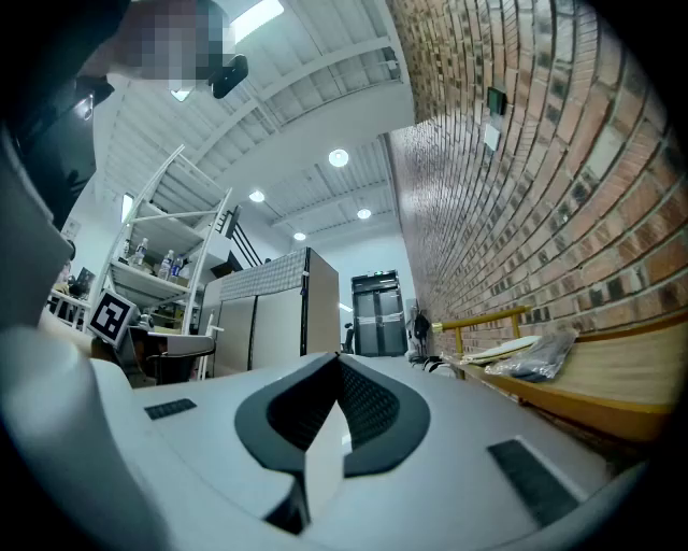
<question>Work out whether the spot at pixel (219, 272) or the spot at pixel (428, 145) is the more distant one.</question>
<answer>The spot at pixel (219, 272).</answer>
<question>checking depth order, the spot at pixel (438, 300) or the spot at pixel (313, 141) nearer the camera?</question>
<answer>The spot at pixel (313, 141).</answer>
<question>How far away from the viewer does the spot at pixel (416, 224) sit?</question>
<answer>2.71 m.</answer>
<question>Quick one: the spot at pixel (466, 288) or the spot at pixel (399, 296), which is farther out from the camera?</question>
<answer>The spot at pixel (399, 296).</answer>
